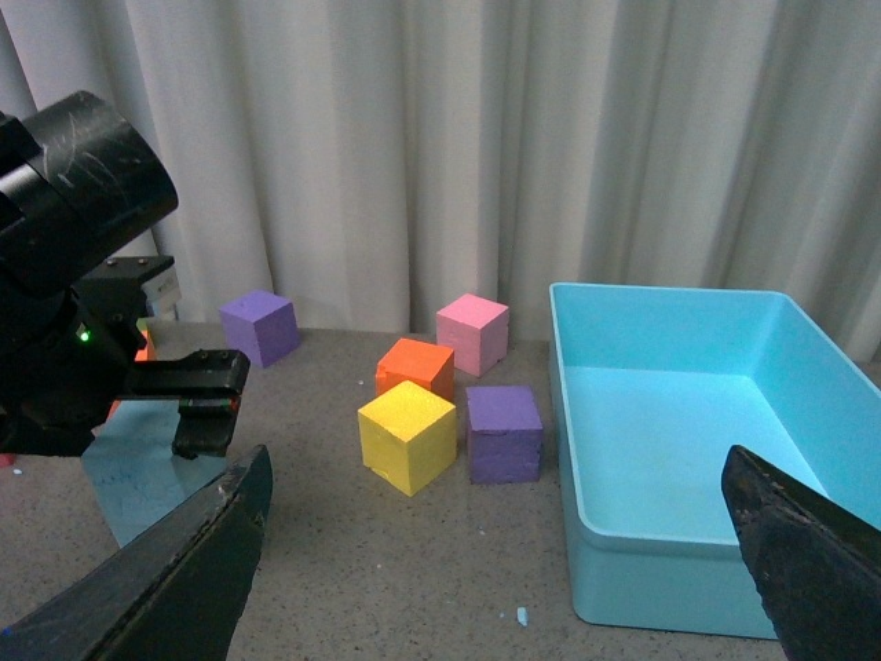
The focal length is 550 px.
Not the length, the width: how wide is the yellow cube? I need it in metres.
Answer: 0.092
